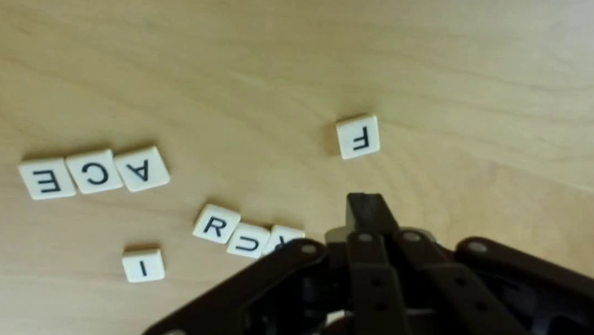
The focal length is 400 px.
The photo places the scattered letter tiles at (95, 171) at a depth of 174 millimeters.
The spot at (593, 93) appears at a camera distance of 201 millimeters.
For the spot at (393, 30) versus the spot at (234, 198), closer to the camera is the spot at (393, 30).
